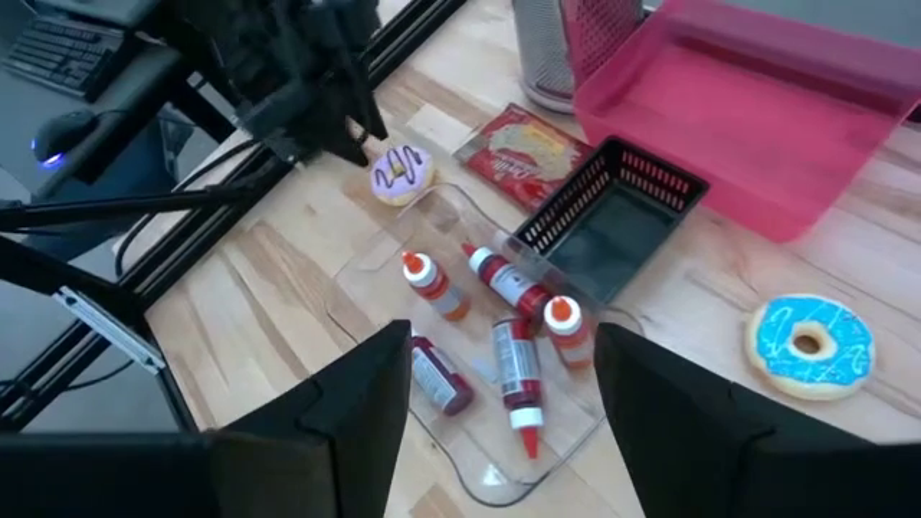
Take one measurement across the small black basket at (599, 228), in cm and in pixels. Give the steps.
Physical size ≈ 10.9 cm
Edges: (572, 175), (655, 248)
Size in the image = √((655 − 572)² + (248 − 175)²) = 111 px
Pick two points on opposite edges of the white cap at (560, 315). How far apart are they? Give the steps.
Physical size ≈ 2.7 cm
Edges: (544, 315), (580, 315)
Size in the image = 580 − 544 = 36 px
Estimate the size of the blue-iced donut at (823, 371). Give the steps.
Physical size ≈ 7.9 cm
Edges: (810, 295), (810, 399)
Size in the image = 399 − 295 = 104 px
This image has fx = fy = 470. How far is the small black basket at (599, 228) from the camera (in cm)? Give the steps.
Distance from the camera = focal length × physical size / size in the image = 470 × 10.9 / 111 = 46.2 cm
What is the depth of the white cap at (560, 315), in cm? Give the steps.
Distance from the camera = focal length × physical size / size in the image = 470 × 2.7 / 36 = 35.2 cm
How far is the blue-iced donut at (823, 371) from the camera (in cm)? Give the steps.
Distance from the camera = focal length × physical size / size in the image = 470 × 7.9 / 104 = 35.7 cm
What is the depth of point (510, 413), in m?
0.432
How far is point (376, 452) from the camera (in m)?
0.078
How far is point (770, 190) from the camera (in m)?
0.437
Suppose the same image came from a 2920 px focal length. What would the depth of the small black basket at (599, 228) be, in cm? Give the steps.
Distance from the camera = focal length × physical size / size in the image = 2920 × 10.9 / 111 = 286.7 cm
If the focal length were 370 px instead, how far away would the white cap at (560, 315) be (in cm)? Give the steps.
Distance from the camera = focal length × physical size / size in the image = 370 × 2.7 / 36 = 27.8 cm
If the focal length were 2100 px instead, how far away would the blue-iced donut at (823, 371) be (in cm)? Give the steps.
Distance from the camera = focal length × physical size / size in the image = 2100 × 7.9 / 104 = 159.5 cm
